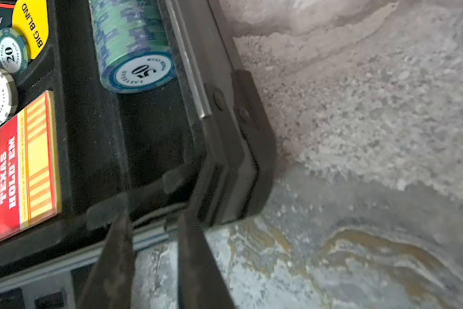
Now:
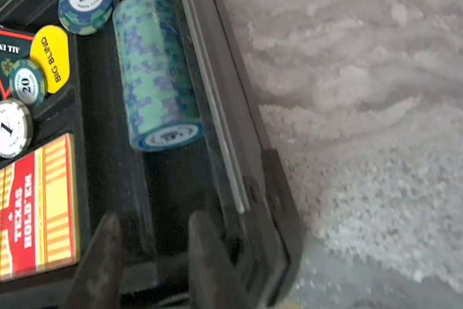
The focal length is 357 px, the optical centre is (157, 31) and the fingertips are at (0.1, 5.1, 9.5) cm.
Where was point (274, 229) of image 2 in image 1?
[242, 139]
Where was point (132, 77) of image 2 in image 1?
[99, 13]
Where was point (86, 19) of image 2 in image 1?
out of view
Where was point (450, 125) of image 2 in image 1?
[430, 24]
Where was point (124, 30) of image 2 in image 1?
out of view
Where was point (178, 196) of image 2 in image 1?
[155, 138]
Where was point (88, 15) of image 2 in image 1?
out of view
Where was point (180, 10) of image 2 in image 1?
out of view
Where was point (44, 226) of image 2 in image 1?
[27, 184]
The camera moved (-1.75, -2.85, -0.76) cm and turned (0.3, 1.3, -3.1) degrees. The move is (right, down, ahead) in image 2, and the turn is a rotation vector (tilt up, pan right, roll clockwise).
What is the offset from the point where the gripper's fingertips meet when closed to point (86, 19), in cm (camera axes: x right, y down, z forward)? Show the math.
Same point in image 1: out of view, so can't triangulate
Depth: about 24.7 cm
Right of the camera = (x - centre x) * depth / focal length = (86 - 157) * 24.7 / 357 = -4.9 cm
Down from the camera = (y - centre y) * depth / focal length = (19 - 31) * 24.7 / 357 = -0.8 cm
Offset = (right, down, depth) - fingertips = (-4.9, -0.8, 24.7) - (0.1, 5.1, 9.5) = (-5.0, -5.9, 15.2) cm
If I closed now, would that point be between the fingertips? no
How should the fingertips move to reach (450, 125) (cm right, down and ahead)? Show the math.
Same point in image 1: (430, 24)
Lens distortion: small, but non-square pixels can throw off triangulation
Depth: about 13.0 cm
Right of the camera: about 10.7 cm
Down from the camera: about 3.2 cm
Offset = (right, down, depth) - fingertips = (10.7, 3.2, 13.0) - (0.1, 5.1, 9.5) = (10.6, -1.9, 3.5) cm
If I closed now, would that point be between the fingertips? no
